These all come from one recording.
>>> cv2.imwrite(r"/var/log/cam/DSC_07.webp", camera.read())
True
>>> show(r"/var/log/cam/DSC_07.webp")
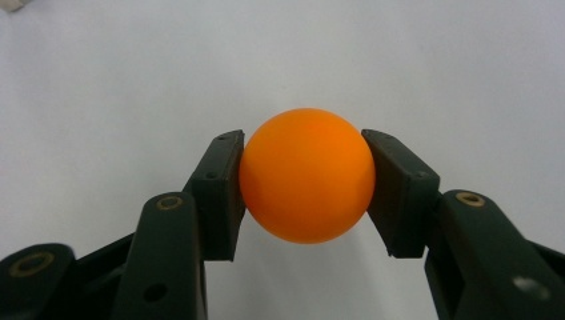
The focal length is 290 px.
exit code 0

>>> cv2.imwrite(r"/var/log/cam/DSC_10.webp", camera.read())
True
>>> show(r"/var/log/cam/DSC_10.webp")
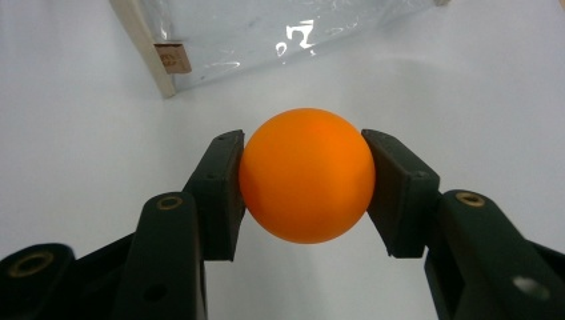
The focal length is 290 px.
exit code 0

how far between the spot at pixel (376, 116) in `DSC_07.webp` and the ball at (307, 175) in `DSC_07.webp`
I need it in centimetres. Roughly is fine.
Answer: 9
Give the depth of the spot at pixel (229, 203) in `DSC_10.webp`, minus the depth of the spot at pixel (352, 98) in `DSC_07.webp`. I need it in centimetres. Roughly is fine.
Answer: -8
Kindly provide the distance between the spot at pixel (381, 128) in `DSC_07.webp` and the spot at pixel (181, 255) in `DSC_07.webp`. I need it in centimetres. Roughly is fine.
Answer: 13
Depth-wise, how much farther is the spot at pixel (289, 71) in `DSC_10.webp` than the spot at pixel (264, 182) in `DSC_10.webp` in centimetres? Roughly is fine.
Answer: 15
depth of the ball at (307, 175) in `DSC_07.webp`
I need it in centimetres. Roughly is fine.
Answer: 8
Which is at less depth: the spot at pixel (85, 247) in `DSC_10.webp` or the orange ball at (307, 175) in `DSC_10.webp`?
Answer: orange ball at (307, 175) in `DSC_10.webp`
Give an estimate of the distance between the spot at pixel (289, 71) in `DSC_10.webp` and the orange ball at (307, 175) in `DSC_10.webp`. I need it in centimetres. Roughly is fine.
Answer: 17
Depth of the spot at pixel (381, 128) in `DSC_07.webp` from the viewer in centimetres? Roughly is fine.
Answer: 16
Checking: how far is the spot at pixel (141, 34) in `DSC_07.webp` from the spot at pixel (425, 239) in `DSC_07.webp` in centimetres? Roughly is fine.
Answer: 17
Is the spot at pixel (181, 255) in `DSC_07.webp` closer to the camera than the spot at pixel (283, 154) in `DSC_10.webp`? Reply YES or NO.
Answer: YES
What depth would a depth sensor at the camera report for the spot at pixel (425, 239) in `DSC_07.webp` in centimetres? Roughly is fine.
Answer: 8
